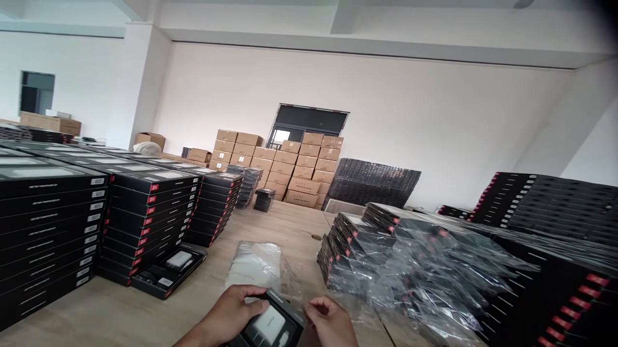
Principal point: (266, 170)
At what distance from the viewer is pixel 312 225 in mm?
929

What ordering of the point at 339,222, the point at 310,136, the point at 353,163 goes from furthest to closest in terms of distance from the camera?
the point at 353,163
the point at 310,136
the point at 339,222

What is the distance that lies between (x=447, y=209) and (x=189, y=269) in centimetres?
157.7

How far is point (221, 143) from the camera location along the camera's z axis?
2.62 meters

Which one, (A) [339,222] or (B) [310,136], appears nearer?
(A) [339,222]

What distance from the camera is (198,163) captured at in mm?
3007

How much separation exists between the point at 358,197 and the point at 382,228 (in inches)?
88.93

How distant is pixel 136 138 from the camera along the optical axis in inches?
118.75

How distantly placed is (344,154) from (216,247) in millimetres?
2996

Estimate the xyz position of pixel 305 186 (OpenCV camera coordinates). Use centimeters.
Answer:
(53.7, 28.6, 210.6)

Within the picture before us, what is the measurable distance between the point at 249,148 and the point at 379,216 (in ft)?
7.40

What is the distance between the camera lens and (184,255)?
0.46 m

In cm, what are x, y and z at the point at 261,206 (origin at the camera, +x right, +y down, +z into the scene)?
(-3.1, 30.2, 98.7)

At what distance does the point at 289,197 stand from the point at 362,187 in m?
1.24

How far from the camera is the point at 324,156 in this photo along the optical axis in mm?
2351

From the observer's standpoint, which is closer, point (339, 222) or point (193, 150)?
point (339, 222)

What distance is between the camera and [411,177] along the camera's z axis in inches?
95.66

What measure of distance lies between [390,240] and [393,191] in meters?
2.57

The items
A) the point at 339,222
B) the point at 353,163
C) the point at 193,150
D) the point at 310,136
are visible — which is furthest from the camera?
the point at 193,150

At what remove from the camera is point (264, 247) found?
23.36 inches

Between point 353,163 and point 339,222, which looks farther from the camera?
point 353,163

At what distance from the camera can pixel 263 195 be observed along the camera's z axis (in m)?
0.98

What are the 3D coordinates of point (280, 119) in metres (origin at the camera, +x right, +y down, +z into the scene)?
(0.264, -1.233, 2.782)
